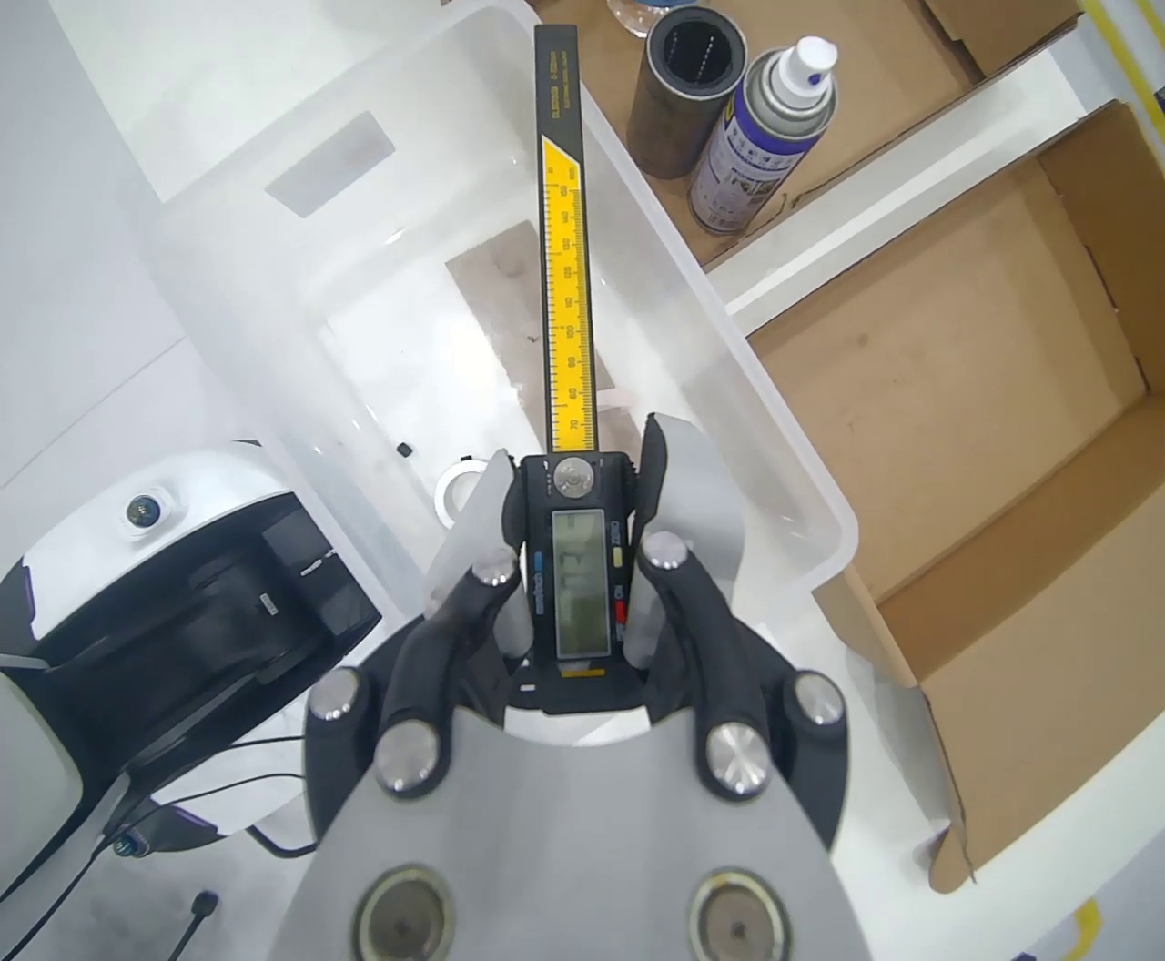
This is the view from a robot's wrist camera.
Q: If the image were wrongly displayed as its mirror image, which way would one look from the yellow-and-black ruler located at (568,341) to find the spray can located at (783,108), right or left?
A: left
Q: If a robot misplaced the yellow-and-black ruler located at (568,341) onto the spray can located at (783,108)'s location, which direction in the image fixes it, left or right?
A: left
